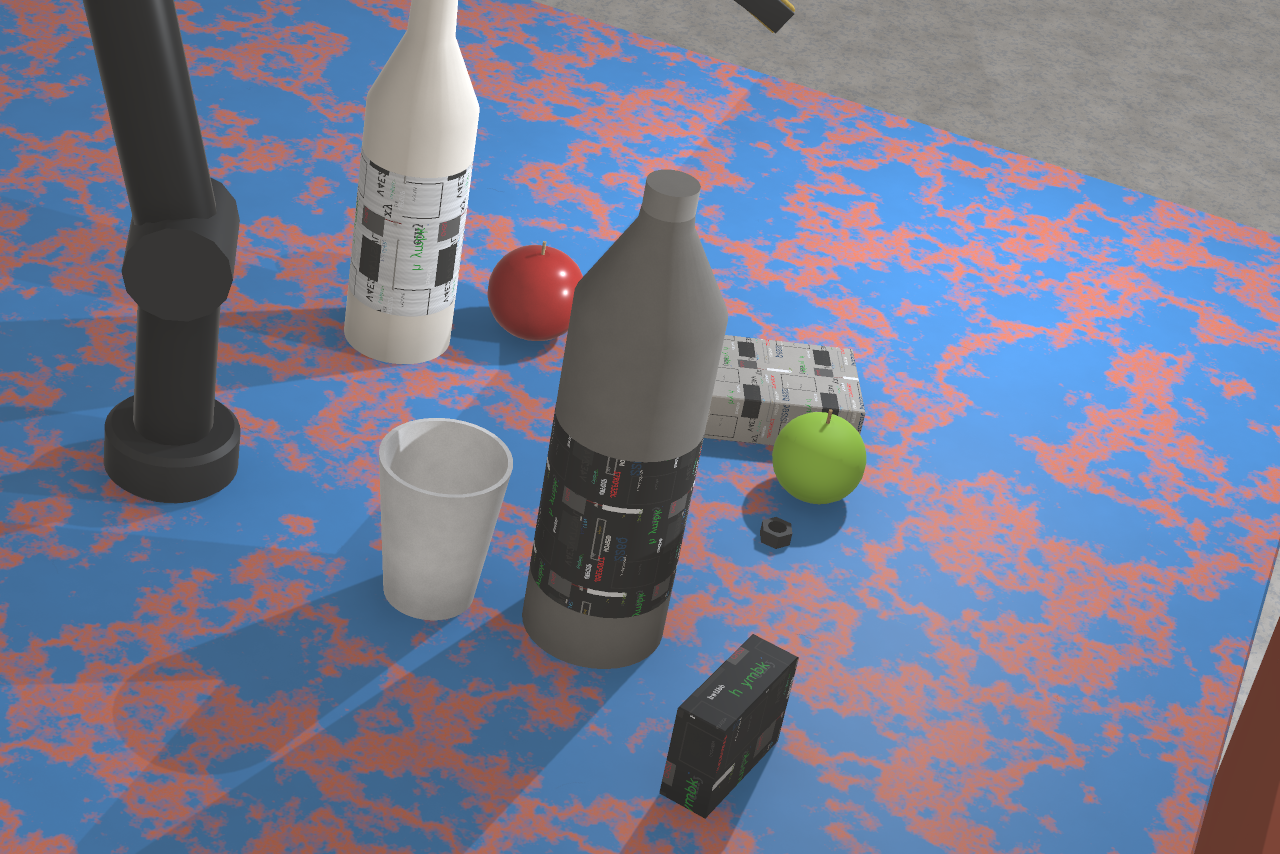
Taking depth into account, the cup near column 437, row 525 and the spot at pixel column 799, row 51 are 271 cm apart.
In the depth comparison of the nut near column 776, row 532 and the box near column 728, row 725, the closer one is the box.
From the viewpoint of this photo, the bottle near column 626, row 436 is 131 cm away.
